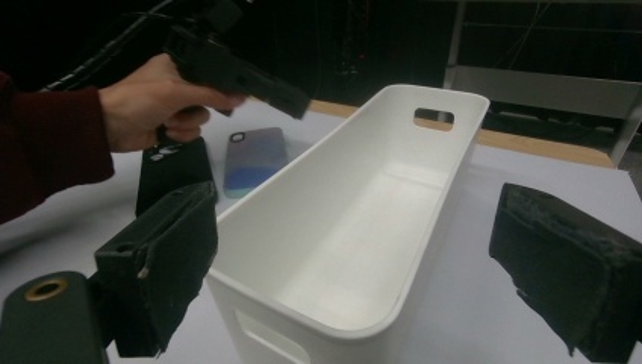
* **depth to pixel column 427, row 15:** 158.5 cm
* **camera-to-pixel column 473, row 172 distance:** 37.4 cm
* **camera depth of pixel column 592, row 231:** 6.4 cm
* **farthest of pixel column 247, row 40 and pixel column 548, row 188:** pixel column 247, row 40
* **estimated 3D distance, pixel column 592, row 231 to pixel column 548, row 188:** 33.7 cm
